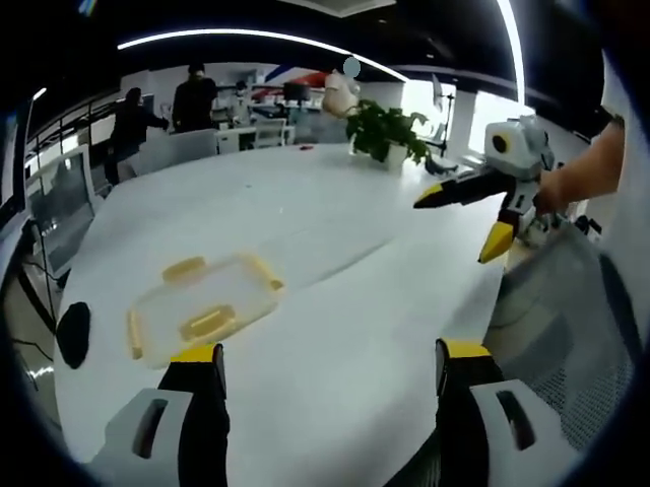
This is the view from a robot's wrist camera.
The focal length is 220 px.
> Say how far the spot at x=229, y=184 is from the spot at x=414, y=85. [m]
approx. 6.037m
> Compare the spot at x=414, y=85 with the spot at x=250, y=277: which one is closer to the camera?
the spot at x=250, y=277
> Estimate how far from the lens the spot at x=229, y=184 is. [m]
approx. 0.559m
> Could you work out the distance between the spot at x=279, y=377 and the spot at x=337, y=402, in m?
approx. 0.055m
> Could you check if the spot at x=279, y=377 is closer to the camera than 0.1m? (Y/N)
N
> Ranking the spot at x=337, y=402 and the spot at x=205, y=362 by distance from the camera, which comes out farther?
the spot at x=337, y=402
